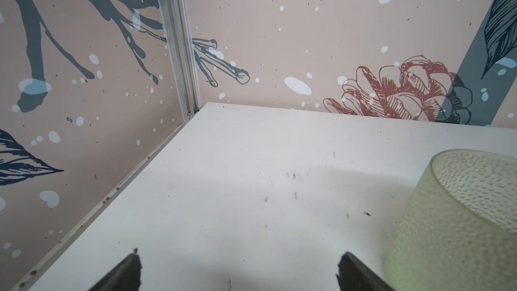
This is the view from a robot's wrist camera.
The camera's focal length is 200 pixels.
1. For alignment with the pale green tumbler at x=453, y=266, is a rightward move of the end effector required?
Yep.
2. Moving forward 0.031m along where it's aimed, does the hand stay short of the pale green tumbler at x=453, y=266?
Nope.
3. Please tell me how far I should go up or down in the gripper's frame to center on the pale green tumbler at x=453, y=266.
Down by 0.027m.
